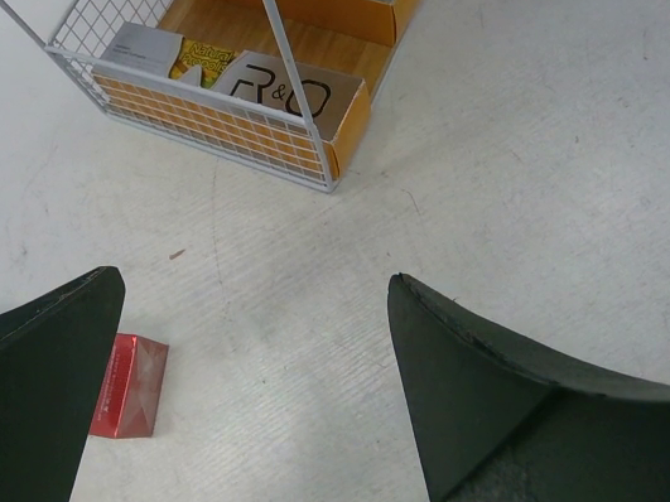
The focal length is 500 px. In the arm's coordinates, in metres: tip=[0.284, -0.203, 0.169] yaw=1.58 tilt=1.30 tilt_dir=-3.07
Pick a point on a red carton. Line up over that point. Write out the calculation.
Red carton: pixel (125, 413)
Going straight down, the gripper lands at: (325, 359)
Error right in the picture ~ -0.104 m
Error up in the picture ~ -0.031 m
Picture right, in the arm's axes = (cos(yaw), sin(yaw)) = (cos(1.58), sin(1.58)) = (-0.009, 1.000)
Picture up, in the arm's axes = (-sin(yaw), cos(yaw)) = (-1.000, -0.009)
Move = error right * picture right + error up * picture up = -0.104 * (-0.009, 1.000) + (-0.031) * (-1.000, -0.009) = (0.032, -0.104) m
New position = tip + move = (0.284, -0.203) + (0.032, -0.104) = (0.316, -0.307) m
Length of the move = sqrt(0.032**2 + (-0.104)**2) = 0.109 m
Lined up to begin with (within 0.02 m)? 0.109 >= 0.02, so no
